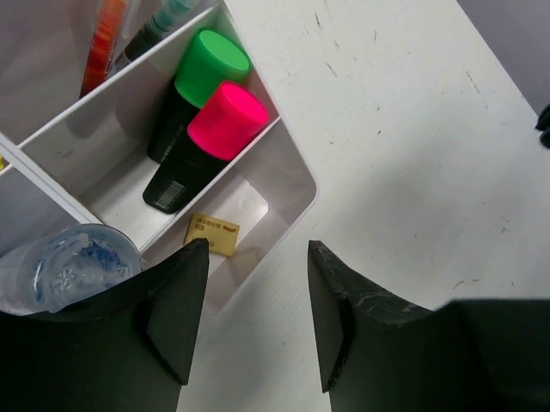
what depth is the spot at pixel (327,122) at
about 282 mm
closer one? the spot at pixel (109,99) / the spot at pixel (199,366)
the spot at pixel (109,99)
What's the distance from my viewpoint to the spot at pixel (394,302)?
about 79 mm
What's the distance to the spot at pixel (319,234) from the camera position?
about 268 mm
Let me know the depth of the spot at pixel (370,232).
about 286 mm
